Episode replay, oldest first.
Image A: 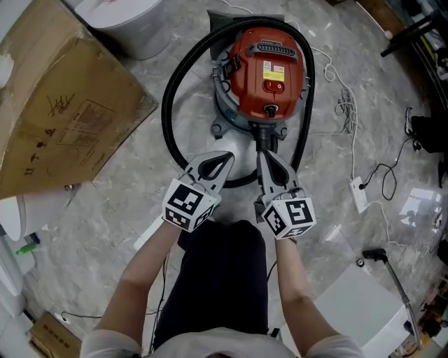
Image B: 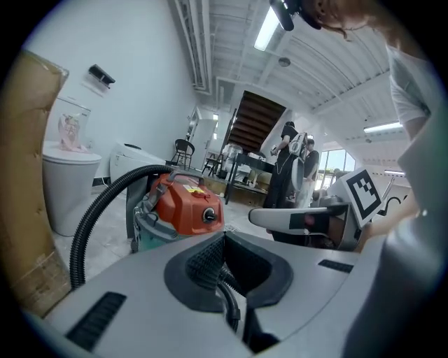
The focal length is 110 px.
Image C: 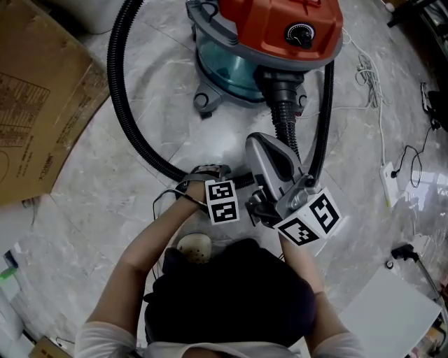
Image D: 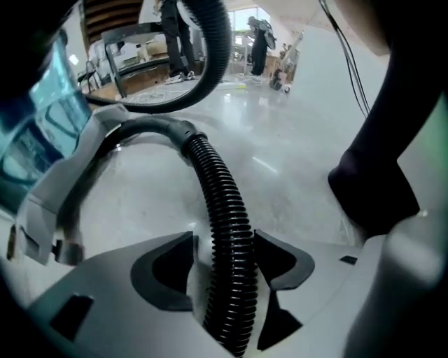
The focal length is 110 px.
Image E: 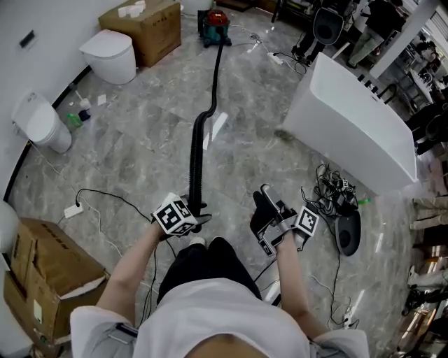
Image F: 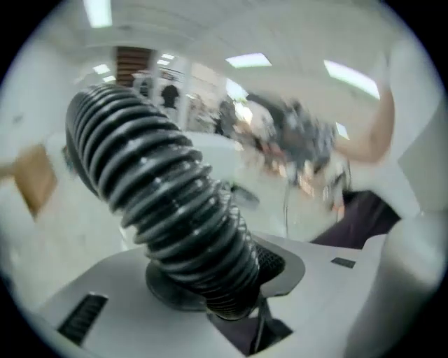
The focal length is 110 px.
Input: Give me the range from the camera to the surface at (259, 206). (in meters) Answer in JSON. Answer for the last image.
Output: {"estimate_m": 1.61}
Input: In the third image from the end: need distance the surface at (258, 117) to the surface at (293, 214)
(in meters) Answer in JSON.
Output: {"estimate_m": 0.31}
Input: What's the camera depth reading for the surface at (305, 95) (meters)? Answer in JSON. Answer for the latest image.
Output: {"estimate_m": 2.51}
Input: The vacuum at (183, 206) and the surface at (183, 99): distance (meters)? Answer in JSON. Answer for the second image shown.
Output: {"estimate_m": 2.80}
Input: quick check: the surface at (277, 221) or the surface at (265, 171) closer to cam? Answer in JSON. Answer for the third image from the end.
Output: {"estimate": "surface at (277, 221)"}
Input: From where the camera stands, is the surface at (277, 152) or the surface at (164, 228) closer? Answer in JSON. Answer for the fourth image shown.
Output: {"estimate": "surface at (164, 228)"}
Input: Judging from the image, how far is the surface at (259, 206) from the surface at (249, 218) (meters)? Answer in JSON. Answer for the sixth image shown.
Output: {"estimate_m": 0.37}
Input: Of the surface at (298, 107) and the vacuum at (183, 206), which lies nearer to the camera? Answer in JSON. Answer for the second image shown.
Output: {"estimate": "vacuum at (183, 206)"}
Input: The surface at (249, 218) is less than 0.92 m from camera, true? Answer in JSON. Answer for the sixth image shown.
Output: {"estimate": false}
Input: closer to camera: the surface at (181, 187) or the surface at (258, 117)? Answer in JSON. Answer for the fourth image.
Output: {"estimate": "surface at (181, 187)"}
